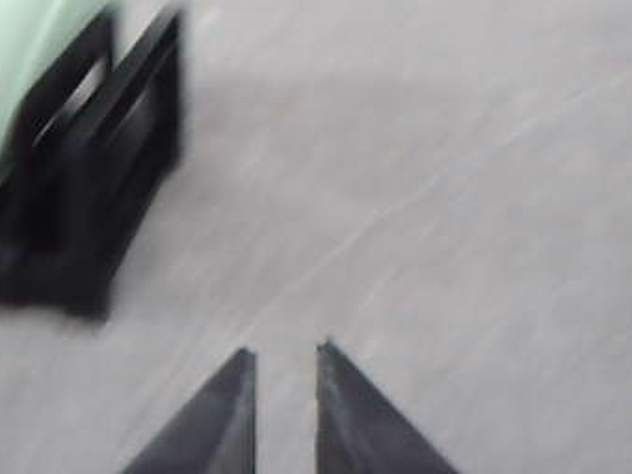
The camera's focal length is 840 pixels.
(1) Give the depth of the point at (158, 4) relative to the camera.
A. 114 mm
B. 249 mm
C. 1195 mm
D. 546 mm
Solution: D. 546 mm
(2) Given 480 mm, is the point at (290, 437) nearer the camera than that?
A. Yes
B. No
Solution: A. Yes
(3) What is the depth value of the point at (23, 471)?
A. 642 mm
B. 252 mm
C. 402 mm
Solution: B. 252 mm
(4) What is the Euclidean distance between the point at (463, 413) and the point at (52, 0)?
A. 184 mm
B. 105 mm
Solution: A. 184 mm
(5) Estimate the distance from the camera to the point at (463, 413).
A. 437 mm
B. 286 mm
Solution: B. 286 mm
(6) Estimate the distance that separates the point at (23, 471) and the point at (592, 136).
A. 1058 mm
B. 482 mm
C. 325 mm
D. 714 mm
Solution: C. 325 mm
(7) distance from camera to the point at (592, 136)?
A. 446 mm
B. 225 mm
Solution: A. 446 mm
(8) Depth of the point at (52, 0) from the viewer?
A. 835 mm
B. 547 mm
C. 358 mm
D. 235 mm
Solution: D. 235 mm
